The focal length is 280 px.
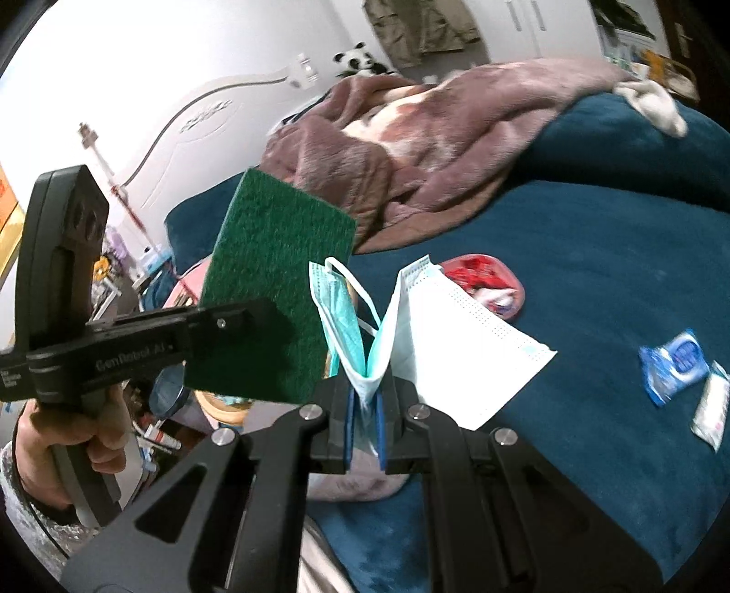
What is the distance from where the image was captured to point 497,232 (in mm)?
445

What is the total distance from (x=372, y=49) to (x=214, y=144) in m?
1.154

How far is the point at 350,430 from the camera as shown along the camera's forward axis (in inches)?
2.88

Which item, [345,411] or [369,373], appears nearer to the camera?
[345,411]

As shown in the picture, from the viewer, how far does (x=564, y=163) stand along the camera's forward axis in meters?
0.424

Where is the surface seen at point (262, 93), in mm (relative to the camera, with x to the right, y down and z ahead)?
(-500, -1005, 1108)

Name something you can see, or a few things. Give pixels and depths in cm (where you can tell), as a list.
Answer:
- folded teal-and-white face mask (429,337): 11.4 cm
- white packet (709,410)
- blue wipes packet (675,365)

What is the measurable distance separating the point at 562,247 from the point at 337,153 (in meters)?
0.415

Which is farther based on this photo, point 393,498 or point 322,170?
point 322,170

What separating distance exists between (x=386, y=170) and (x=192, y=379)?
1.618 feet

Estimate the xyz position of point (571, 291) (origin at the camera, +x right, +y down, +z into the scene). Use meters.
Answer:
(0.288, 0.002, 0.303)

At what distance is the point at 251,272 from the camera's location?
0.517ft

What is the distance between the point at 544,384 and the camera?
24.5 cm

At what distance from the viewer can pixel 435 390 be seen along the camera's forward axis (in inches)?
4.12

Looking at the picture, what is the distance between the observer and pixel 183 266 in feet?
2.808

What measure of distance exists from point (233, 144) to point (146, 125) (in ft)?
1.486

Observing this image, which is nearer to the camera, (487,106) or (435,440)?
(435,440)

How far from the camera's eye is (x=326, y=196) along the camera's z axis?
0.501 metres
